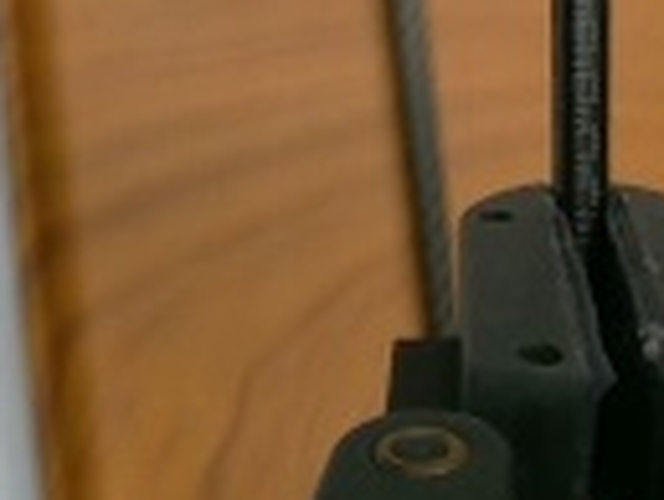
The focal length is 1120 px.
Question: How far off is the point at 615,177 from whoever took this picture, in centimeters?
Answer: 20.5 centimetres

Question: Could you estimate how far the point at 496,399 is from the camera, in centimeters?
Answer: 7.7 centimetres

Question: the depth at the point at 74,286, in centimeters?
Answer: 18.0 centimetres

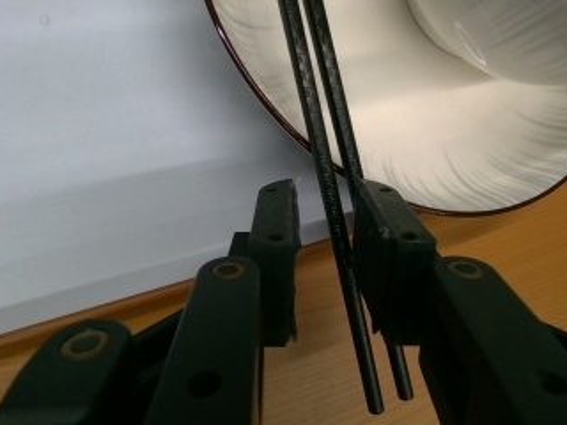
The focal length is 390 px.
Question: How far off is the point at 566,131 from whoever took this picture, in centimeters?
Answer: 15.3 centimetres

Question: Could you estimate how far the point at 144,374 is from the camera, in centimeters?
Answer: 6.4 centimetres

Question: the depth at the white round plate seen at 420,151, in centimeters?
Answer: 14.9 centimetres

